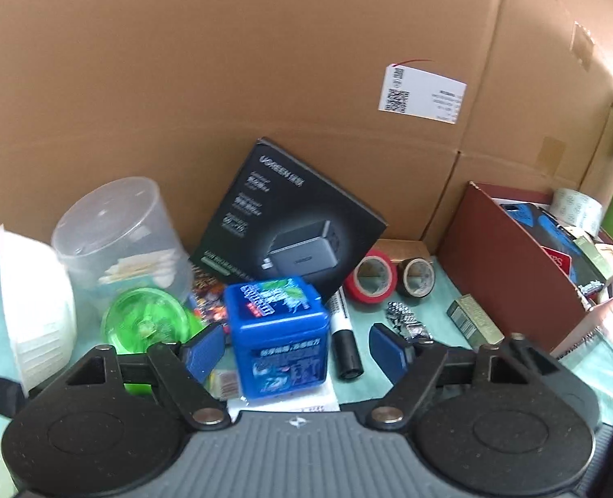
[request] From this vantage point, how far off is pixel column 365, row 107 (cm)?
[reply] 20.5cm.
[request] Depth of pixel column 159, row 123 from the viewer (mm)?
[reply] 179mm.
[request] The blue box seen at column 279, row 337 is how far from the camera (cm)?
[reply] 14.8cm.
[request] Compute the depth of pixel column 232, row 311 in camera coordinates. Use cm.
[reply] 15.5cm.
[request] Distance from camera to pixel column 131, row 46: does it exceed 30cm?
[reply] Nope.
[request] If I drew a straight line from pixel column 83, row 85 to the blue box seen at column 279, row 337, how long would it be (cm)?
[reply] 21.4cm.
